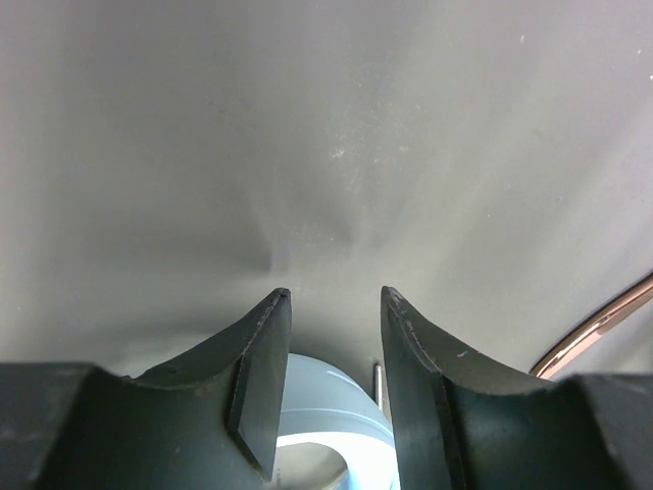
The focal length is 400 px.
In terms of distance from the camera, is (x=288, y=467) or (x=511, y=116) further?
(x=288, y=467)

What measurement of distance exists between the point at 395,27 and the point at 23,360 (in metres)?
0.179

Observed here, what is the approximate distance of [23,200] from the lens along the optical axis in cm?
12.0

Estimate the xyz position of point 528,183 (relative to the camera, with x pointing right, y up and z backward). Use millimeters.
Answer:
(83, 26, -167)

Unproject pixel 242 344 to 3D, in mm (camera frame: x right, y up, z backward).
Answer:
(-21, -23, -92)

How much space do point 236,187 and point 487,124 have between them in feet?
0.309

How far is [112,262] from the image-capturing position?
0.456 ft

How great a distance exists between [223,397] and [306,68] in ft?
0.318

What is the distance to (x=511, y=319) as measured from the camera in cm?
21.5

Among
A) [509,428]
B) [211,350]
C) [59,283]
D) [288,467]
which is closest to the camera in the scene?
[509,428]

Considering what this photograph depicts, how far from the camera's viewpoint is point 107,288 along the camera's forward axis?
0.471ft

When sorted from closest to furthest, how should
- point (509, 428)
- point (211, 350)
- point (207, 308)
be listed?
point (509, 428) → point (211, 350) → point (207, 308)

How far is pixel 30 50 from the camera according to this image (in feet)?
0.333

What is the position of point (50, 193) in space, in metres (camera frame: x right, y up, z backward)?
(-0.086, 0.016, -0.121)

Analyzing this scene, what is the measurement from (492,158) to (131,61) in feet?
0.422

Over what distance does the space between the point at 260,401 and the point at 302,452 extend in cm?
16.2

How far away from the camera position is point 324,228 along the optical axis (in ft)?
0.504

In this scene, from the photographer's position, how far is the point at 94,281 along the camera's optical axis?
0.462 ft

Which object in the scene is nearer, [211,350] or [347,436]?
[211,350]

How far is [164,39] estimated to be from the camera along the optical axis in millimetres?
107

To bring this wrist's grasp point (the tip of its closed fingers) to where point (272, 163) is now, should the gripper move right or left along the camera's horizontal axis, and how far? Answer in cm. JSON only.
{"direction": "left", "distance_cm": 2.1}

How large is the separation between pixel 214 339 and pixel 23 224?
0.262ft

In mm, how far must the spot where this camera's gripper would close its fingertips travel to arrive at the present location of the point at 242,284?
38

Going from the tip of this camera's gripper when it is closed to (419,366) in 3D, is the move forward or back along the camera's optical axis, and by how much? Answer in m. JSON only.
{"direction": "back", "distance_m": 0.068}

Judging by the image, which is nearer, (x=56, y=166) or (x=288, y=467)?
(x=56, y=166)

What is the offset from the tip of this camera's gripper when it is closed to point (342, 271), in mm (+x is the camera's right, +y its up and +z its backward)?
(4, 9, -18)

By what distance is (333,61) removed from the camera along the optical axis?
0.122 meters
